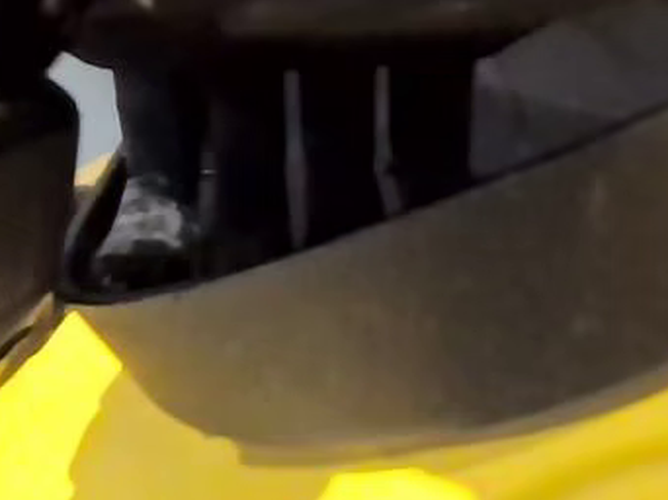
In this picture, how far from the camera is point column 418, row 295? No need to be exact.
7 centimeters
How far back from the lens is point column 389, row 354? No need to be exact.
7 centimeters
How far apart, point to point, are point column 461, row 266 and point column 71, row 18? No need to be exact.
5 centimeters
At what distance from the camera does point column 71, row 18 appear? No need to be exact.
6 centimeters
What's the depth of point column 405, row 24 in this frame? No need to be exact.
6 centimeters
